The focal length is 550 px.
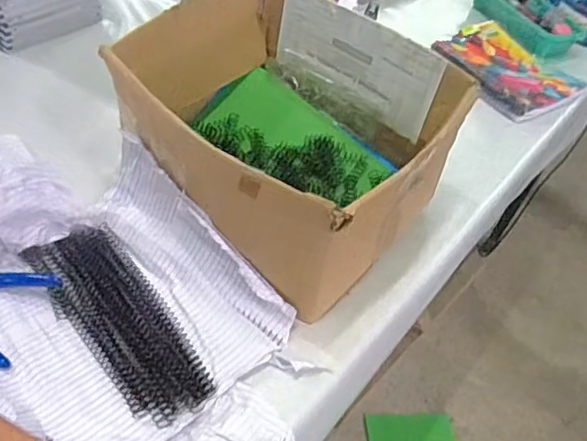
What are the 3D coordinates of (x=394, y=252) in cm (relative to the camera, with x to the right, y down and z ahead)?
(10.8, 3.4, 59.4)

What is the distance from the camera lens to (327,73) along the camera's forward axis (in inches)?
25.37

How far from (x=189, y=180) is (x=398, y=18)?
0.622 meters

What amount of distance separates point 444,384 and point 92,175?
108.3 cm

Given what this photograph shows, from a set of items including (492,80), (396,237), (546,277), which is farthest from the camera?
(546,277)

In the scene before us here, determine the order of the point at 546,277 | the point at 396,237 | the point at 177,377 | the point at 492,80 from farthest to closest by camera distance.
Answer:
the point at 546,277, the point at 492,80, the point at 396,237, the point at 177,377

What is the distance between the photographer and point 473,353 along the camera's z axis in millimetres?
1470

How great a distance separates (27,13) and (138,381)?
543 millimetres

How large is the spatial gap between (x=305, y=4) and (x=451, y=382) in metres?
1.086

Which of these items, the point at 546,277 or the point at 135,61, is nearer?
the point at 135,61

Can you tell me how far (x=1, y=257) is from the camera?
19.86 inches

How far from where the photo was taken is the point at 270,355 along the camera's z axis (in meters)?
0.487

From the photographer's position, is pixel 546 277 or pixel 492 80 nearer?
pixel 492 80

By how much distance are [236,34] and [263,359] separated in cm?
38.3

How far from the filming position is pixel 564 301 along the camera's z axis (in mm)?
1634

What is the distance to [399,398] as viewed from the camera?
4.376 feet

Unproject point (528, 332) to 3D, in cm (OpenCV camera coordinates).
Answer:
(64.7, 30.9, 153.3)

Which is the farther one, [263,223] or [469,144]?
[469,144]

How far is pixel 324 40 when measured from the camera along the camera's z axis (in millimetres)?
629

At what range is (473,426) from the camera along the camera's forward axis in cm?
133.0

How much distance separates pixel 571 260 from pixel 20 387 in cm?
166.1

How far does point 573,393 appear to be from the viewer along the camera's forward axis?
4.664ft

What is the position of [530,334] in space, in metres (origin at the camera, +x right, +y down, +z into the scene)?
(0.653, 0.314, 1.533)
